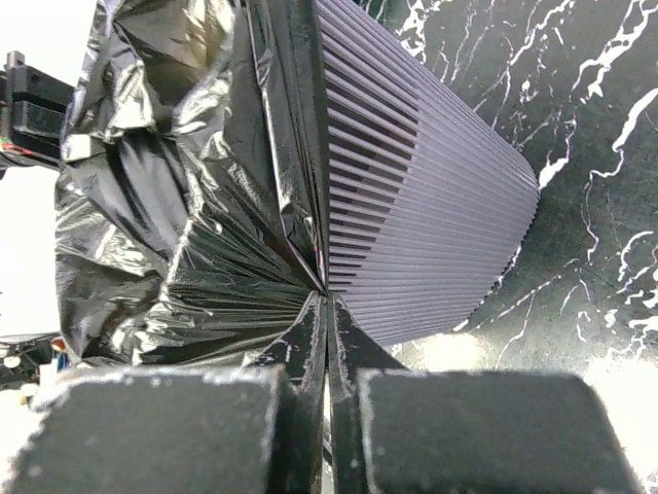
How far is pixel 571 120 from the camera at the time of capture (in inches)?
12.91

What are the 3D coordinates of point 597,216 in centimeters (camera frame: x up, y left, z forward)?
(2.7, -20.5, 30.8)

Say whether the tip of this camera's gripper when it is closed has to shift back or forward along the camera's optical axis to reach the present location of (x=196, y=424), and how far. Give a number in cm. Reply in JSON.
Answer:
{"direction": "back", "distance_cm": 11.8}

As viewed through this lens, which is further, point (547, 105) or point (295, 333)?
point (547, 105)

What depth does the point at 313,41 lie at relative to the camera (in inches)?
5.42

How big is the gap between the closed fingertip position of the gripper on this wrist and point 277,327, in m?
0.029

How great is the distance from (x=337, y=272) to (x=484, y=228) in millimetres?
140

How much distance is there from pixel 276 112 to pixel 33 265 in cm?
62.8

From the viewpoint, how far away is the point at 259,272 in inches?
6.18

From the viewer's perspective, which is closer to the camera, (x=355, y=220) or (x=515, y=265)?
(x=355, y=220)

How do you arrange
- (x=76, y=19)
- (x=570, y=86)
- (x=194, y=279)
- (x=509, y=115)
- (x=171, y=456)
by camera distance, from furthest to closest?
(x=76, y=19), (x=509, y=115), (x=570, y=86), (x=194, y=279), (x=171, y=456)

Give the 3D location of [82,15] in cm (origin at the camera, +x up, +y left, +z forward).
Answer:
(41.1, 43.8, 69.6)

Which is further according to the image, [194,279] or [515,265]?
[515,265]

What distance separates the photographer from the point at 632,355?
284mm

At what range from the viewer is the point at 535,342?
332mm

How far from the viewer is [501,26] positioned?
0.380 meters

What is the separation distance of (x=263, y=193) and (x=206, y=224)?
26 mm

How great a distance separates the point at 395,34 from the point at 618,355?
40.4 centimetres

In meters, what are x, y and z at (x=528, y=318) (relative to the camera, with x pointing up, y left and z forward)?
(-0.057, -0.165, 0.338)

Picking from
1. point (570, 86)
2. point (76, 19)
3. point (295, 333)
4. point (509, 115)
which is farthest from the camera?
point (76, 19)

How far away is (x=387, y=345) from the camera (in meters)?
0.297

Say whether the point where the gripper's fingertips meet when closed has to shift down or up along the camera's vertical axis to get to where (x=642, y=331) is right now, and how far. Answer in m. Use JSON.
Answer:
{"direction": "down", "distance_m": 0.038}

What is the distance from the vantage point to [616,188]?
0.987 feet

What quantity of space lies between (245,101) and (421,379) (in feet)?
0.439

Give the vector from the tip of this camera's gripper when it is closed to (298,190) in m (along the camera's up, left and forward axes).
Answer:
(0.041, 0.010, -0.007)

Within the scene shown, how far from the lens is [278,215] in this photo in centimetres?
14.6

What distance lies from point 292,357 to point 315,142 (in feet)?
0.265
